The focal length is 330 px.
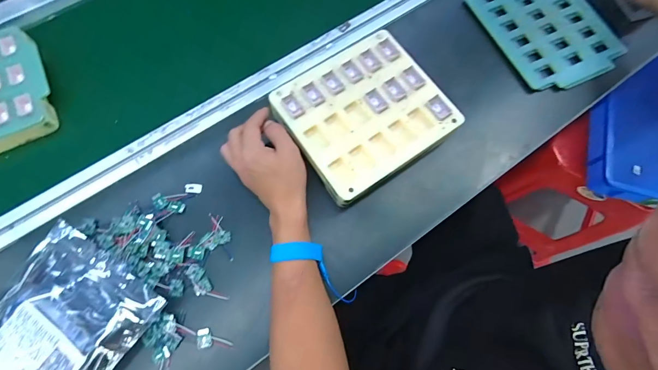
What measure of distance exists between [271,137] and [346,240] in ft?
0.55

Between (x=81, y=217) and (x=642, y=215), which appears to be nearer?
(x=81, y=217)

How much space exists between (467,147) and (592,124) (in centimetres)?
44.6

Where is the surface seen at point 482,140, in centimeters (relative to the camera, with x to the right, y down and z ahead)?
(23.1, -6.7, 49.3)

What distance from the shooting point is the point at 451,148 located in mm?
492

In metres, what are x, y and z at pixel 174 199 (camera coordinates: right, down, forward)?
(-0.206, 0.019, 0.436)

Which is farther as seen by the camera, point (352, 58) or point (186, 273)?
point (352, 58)

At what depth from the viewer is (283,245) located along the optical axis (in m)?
0.37

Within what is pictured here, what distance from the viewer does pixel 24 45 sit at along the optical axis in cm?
49.5

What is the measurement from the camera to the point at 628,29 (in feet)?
1.82

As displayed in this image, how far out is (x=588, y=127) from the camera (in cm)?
73.0

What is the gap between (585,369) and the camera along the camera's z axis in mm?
188

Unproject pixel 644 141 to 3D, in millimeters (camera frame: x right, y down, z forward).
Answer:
(704, -98, 733)

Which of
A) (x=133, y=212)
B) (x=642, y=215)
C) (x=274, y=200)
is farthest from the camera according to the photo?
(x=642, y=215)

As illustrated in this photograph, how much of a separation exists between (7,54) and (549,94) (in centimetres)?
81.9

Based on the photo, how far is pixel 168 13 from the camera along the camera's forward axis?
73.8 centimetres

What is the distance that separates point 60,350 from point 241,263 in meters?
0.20

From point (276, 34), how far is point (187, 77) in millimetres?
488

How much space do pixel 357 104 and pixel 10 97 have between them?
48.7cm

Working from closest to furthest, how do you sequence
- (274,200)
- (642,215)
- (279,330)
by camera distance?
(279,330) < (274,200) < (642,215)

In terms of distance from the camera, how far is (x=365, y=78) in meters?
0.45

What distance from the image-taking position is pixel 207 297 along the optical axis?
15.84 inches

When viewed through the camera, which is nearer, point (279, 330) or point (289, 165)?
point (279, 330)
